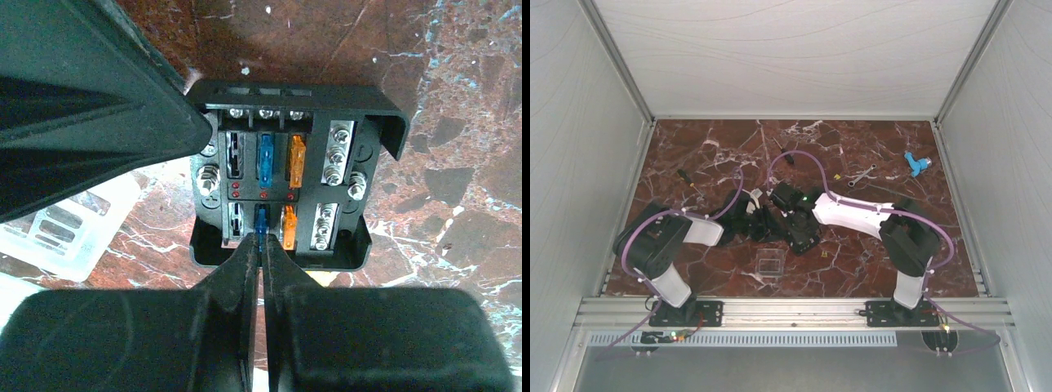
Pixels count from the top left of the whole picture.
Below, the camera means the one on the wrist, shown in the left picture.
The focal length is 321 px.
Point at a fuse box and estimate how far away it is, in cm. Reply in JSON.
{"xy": [289, 184], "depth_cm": 13.3}
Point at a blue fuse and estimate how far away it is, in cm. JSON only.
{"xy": [259, 219], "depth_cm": 15.0}
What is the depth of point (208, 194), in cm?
14.3
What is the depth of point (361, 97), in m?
0.124
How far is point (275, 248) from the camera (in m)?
0.117
